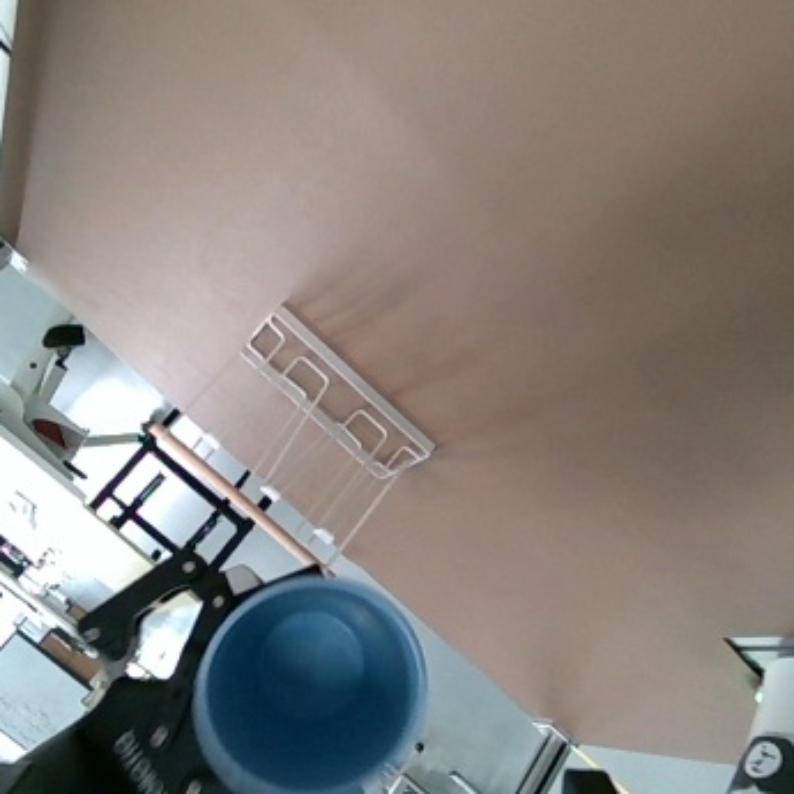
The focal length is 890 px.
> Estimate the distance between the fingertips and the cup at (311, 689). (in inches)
About 5.0 inches
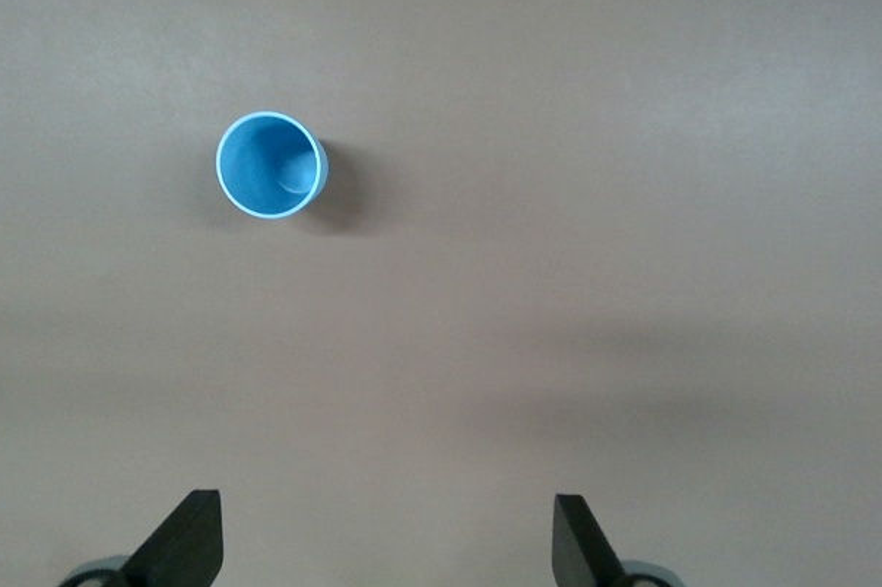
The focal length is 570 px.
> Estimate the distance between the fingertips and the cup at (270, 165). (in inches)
About 16.1 inches
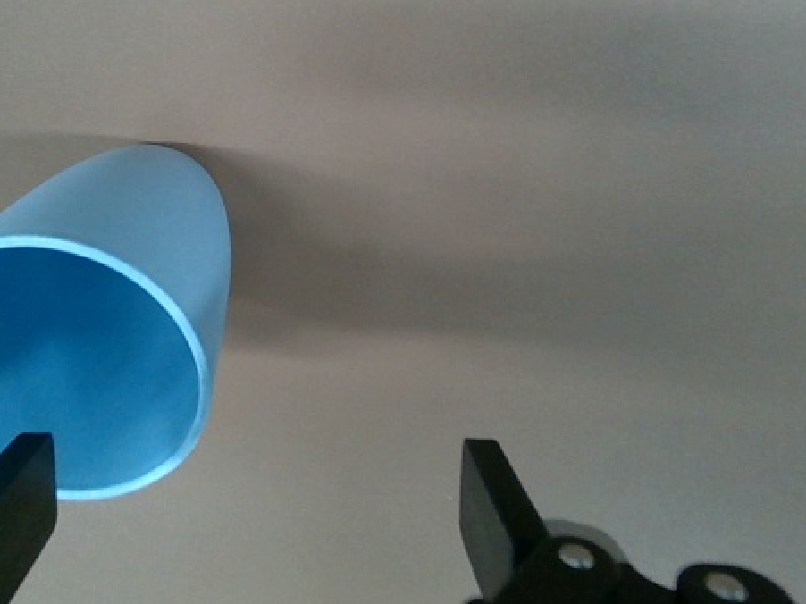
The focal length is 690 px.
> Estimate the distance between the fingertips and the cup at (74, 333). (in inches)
About 3.8 inches
